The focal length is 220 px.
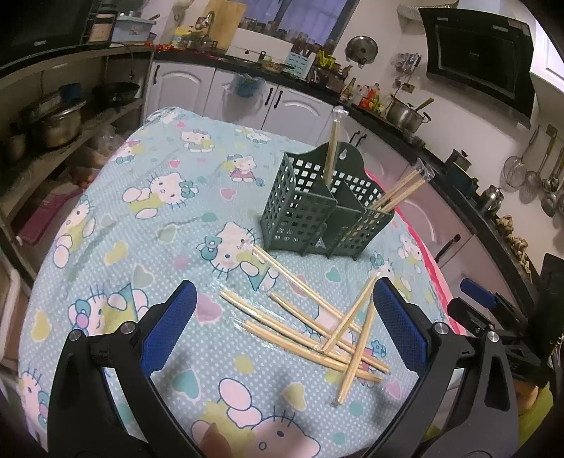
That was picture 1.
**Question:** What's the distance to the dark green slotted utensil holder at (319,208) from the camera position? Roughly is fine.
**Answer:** It's roughly 27 centimeters from the lens.

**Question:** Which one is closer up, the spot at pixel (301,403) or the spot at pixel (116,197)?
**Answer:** It's the spot at pixel (301,403).

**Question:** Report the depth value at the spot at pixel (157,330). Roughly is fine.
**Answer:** Maybe 7 centimeters.

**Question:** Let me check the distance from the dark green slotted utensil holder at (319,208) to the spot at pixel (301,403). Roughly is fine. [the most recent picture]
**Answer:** ~23 centimeters

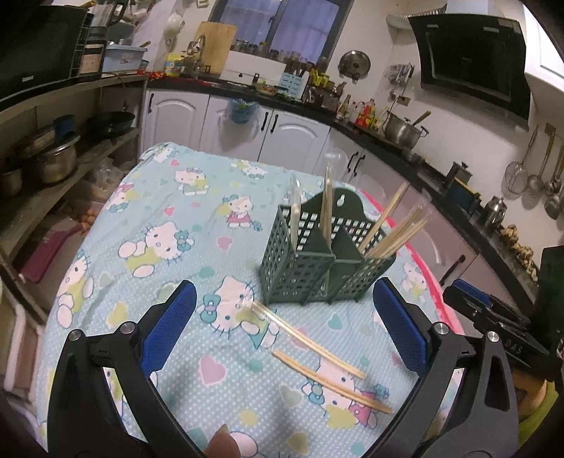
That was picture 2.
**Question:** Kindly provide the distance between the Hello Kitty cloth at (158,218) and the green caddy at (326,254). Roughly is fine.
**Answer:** The distance is about 29 centimeters.

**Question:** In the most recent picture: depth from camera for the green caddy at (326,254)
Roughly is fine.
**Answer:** About 25 centimeters.

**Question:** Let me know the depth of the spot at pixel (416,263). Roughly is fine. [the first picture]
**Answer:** The depth is 43 centimeters.

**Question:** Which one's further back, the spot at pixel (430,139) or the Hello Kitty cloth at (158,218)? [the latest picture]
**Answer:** Looks like the spot at pixel (430,139).

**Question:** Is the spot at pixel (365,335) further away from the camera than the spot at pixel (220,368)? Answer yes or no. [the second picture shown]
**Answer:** yes

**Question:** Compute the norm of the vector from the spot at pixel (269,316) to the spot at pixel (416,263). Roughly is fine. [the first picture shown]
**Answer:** Roughly 39 centimeters in a straight line.

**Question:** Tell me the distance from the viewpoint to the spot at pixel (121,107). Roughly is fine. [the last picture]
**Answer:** Roughly 94 centimeters from the viewpoint.

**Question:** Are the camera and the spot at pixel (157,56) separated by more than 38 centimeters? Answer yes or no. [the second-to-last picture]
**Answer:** yes

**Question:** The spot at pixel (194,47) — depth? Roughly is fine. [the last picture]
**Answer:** 98 centimeters.

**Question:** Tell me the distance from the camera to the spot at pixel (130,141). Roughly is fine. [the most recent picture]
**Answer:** Looks like 106 centimeters.

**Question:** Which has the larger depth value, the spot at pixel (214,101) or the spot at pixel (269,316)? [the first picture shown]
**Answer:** The spot at pixel (214,101) is the farther one.

